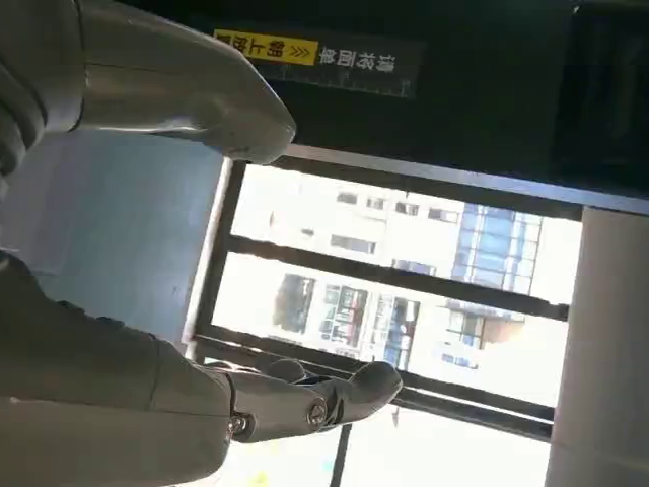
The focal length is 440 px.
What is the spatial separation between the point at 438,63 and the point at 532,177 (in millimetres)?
112

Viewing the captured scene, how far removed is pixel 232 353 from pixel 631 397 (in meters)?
1.90

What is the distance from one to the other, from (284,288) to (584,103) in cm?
229.4

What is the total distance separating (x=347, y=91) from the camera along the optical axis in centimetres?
35.1

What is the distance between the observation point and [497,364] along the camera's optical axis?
2401mm

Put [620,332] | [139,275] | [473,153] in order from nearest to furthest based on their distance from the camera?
[473,153] → [139,275] → [620,332]

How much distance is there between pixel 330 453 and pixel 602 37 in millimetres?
2242

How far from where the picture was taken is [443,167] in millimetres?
340

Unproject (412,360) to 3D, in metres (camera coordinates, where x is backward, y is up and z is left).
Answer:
(-2.436, -0.642, -0.475)

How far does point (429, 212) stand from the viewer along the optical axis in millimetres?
2575

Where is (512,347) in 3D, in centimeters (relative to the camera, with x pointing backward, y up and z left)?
(-240.9, -55.7, -100.2)

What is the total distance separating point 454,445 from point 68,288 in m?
2.28

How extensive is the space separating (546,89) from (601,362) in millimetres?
2110

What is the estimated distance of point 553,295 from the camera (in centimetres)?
242.7

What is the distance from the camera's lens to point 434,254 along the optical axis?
253.5 cm

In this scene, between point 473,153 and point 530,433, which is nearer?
point 473,153

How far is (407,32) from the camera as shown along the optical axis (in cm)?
35.0

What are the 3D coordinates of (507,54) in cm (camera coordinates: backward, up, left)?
(-34.1, 14.3, -13.8)

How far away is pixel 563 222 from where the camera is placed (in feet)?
8.13

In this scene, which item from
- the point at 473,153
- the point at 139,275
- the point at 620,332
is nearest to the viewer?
the point at 473,153

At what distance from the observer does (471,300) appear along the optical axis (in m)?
2.46

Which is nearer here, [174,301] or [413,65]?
[413,65]

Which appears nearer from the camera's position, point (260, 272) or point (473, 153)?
point (473, 153)
